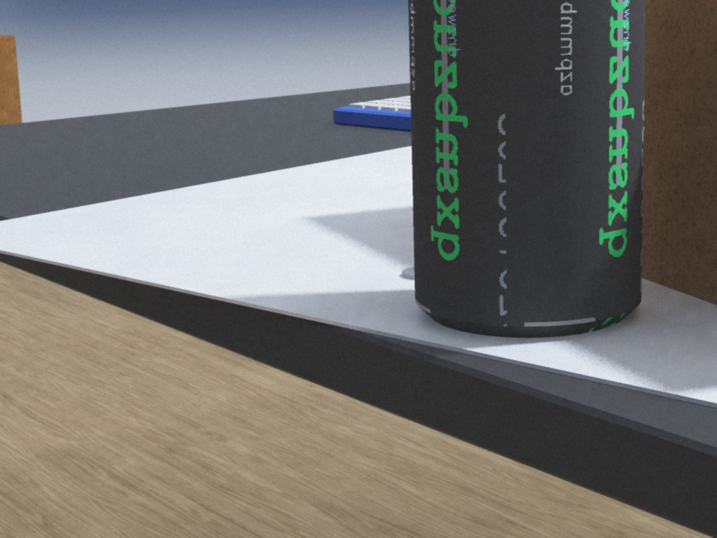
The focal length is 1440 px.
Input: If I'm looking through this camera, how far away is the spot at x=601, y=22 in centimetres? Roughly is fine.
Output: 51
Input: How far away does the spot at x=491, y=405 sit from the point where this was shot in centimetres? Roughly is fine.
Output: 50
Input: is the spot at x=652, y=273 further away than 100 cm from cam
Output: no
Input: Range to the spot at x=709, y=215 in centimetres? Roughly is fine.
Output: 57
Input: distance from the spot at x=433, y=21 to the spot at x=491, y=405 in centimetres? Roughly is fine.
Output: 14
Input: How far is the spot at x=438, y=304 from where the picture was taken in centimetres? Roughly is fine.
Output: 55
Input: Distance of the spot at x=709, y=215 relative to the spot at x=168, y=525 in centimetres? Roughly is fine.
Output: 165
